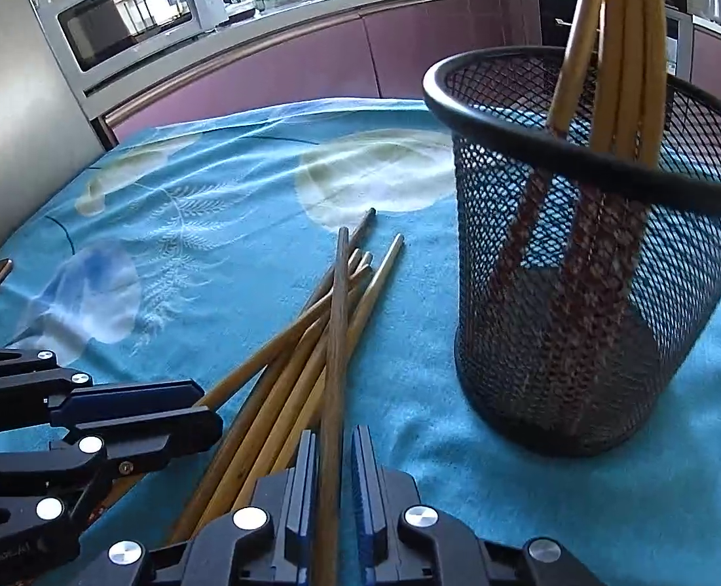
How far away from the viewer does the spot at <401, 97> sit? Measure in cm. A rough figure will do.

Around 117 centimeters.

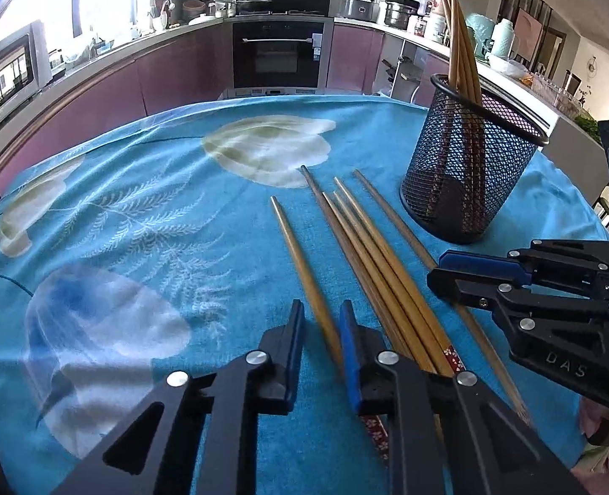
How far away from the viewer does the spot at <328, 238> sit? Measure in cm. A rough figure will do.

Around 16 centimeters.

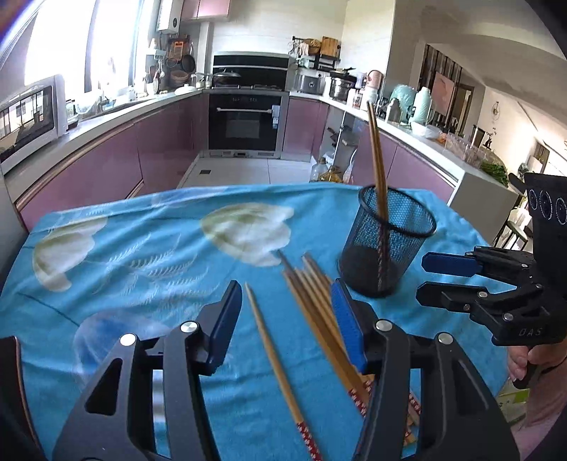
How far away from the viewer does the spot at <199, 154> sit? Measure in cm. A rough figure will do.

Around 222 centimeters.

